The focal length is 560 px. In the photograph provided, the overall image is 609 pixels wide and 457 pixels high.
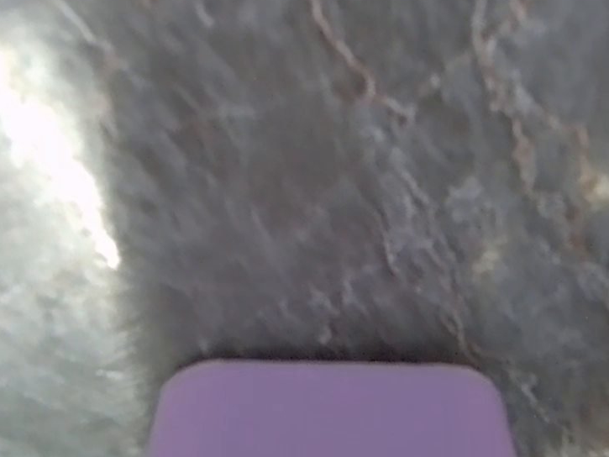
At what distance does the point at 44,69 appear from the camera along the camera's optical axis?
55 mm

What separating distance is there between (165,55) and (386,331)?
0.154ft

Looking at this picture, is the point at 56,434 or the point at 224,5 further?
the point at 56,434

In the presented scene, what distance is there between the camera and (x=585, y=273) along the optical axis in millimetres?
77

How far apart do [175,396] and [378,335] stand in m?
0.029

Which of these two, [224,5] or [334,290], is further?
[334,290]

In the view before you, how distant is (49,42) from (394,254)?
0.148 feet

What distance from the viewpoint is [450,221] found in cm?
7.0

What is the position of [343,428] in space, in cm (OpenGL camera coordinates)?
(0.5, -2.4, -7.5)

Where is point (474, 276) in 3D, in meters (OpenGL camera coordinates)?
(0.023, -0.006, -0.076)

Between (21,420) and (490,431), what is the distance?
68 mm

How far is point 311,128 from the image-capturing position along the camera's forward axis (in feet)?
0.199

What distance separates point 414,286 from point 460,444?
0.020m

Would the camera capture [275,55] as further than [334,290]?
No

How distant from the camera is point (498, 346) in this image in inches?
3.34

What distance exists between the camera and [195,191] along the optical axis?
65 mm

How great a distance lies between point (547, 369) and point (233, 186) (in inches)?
2.27

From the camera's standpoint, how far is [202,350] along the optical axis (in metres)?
0.081

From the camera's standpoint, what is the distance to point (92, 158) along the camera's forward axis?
0.200ft

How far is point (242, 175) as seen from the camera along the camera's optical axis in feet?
0.208

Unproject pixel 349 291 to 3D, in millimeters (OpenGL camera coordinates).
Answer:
(6, -8, -76)
